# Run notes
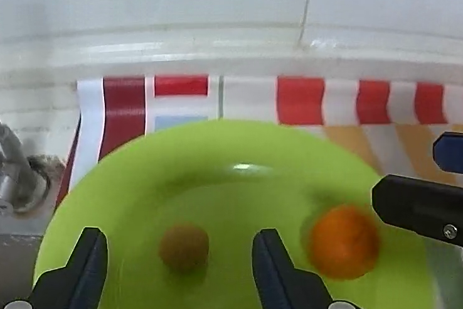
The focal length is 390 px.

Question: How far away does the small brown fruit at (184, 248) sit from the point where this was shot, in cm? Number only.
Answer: 19.9

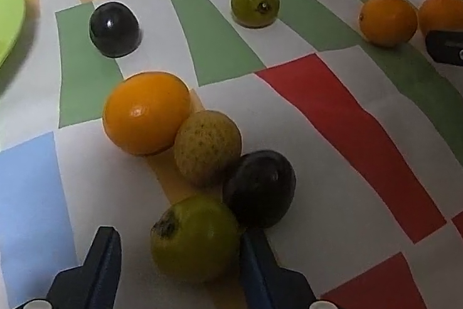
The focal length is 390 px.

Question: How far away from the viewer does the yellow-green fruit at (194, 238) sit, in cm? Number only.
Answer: 11.1

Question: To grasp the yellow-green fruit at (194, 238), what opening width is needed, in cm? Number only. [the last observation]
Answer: 2.9

